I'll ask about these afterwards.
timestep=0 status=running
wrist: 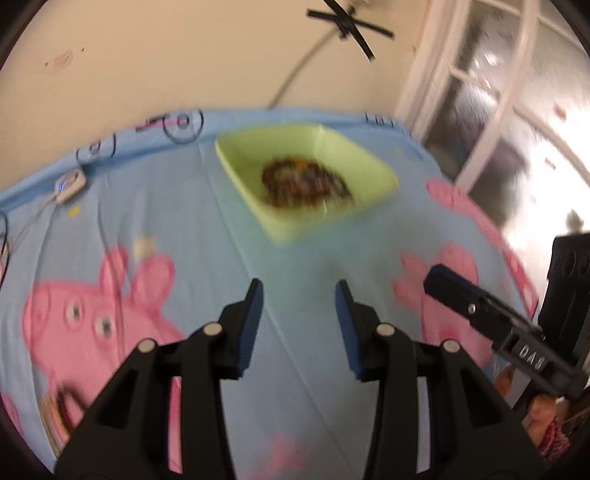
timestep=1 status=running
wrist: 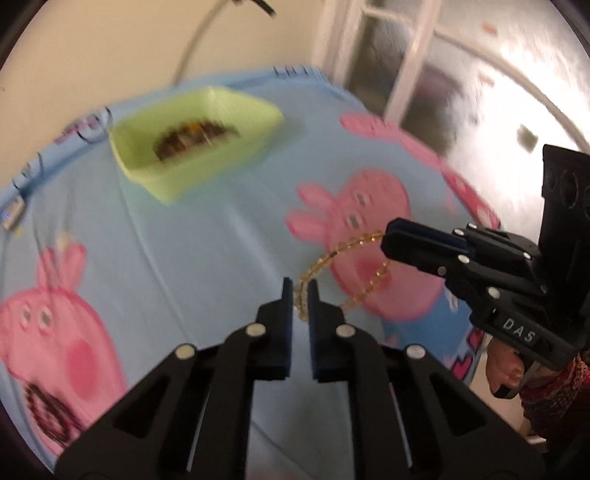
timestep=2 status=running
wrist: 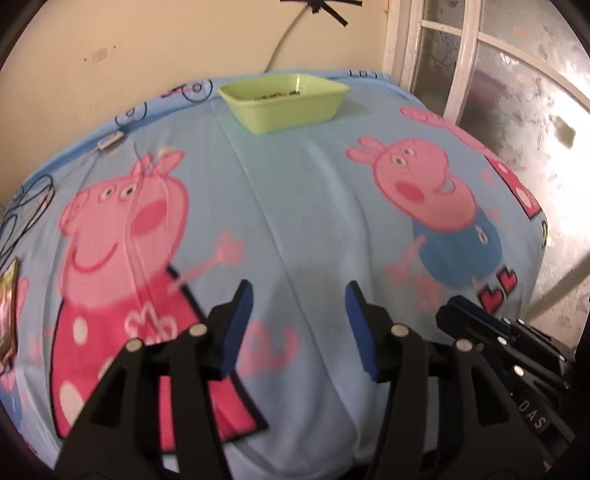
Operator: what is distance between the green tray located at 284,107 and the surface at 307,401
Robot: Roughly 291 mm
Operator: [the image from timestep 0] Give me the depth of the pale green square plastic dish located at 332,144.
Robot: Roughly 305 mm
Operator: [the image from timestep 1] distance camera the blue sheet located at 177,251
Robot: Roughly 167 mm
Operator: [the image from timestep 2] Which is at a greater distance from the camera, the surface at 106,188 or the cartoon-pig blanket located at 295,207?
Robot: The surface at 106,188
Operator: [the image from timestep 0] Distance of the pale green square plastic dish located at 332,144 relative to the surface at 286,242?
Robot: Roughly 170 mm
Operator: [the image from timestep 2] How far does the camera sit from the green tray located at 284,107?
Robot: Roughly 250 mm
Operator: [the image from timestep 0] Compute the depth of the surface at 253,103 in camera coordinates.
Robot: Roughly 363 mm
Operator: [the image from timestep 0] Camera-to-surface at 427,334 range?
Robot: Roughly 176 mm
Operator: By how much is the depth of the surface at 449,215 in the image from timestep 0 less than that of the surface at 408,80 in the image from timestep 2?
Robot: 210 mm
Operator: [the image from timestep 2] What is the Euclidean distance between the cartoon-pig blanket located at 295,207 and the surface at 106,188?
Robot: Roughly 263 mm
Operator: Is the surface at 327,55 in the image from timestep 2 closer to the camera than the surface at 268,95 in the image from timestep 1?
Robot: No
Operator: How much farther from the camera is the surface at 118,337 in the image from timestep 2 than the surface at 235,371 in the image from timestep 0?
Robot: 52 mm
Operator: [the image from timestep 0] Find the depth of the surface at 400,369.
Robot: Roughly 53 mm
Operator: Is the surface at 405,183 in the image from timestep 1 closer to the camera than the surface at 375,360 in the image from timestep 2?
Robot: No
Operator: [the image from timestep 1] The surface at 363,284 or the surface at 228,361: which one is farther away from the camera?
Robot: The surface at 363,284
